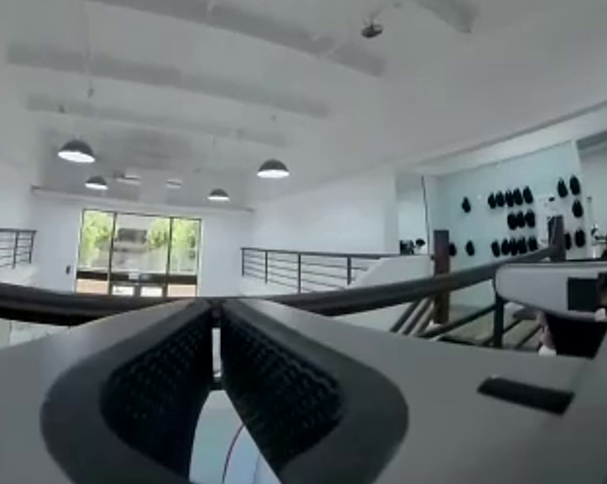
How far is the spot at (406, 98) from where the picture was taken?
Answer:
It's roughly 2.13 m from the lens.
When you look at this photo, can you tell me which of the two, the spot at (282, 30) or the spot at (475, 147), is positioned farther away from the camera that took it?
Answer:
The spot at (475, 147) is further away.
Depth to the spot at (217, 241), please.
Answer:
Roughly 4.19 m.
